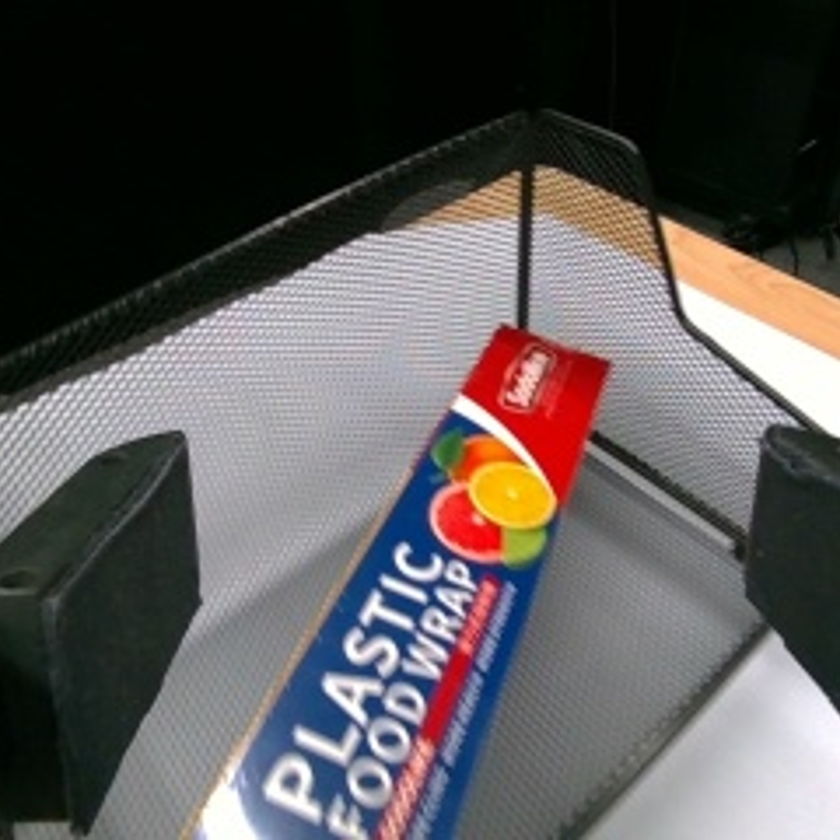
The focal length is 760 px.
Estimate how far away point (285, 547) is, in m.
0.354
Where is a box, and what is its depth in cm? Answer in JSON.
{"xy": [355, 754], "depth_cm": 17.5}
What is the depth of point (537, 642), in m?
0.309
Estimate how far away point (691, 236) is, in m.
0.524
